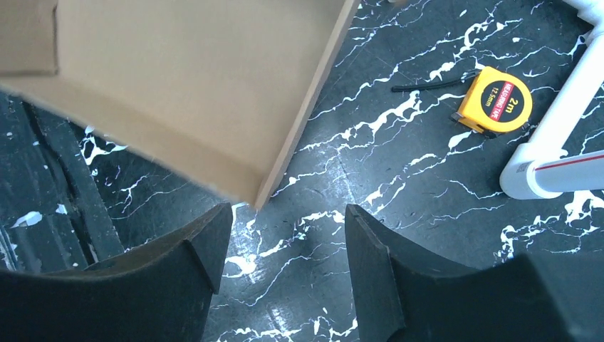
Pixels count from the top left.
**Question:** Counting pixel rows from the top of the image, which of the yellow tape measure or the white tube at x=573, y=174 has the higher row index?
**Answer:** the white tube

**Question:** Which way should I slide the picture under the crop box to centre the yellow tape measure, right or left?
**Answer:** left

